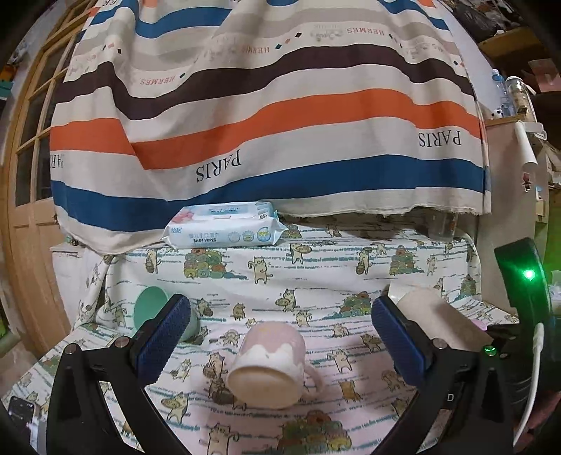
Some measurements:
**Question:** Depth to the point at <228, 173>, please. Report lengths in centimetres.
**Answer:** 42.8 cm

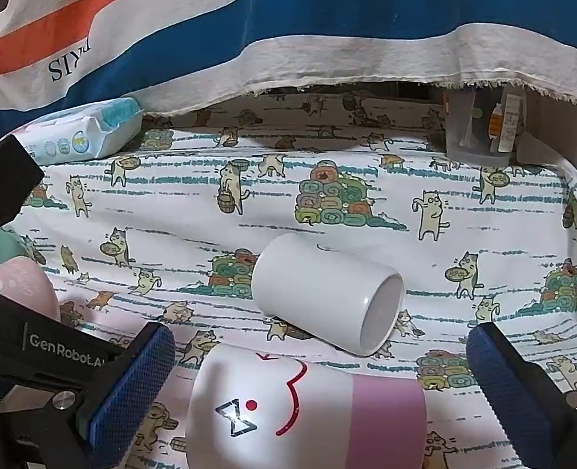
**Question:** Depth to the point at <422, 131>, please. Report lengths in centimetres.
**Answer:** 43.3 cm

